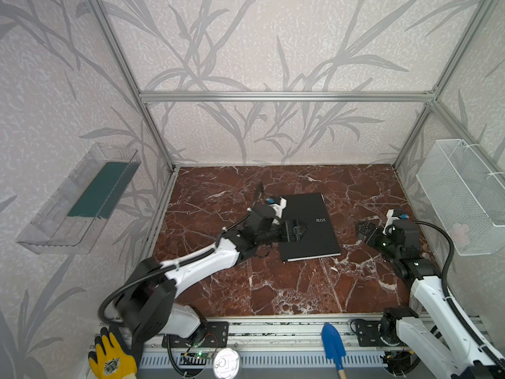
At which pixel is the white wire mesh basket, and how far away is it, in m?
(484, 224), 0.620 m
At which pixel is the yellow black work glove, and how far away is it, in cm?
(112, 357), 69.2 cm
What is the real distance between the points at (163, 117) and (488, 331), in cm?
143.7
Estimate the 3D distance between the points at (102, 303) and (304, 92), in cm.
92.0
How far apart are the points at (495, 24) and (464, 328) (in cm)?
87.3
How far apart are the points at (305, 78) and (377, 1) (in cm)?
31.7
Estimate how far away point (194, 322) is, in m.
0.622
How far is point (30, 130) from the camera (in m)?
0.557
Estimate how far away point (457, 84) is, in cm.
87.7
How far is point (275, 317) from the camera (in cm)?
80.4
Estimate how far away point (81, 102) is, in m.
0.704
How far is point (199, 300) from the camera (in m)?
0.823
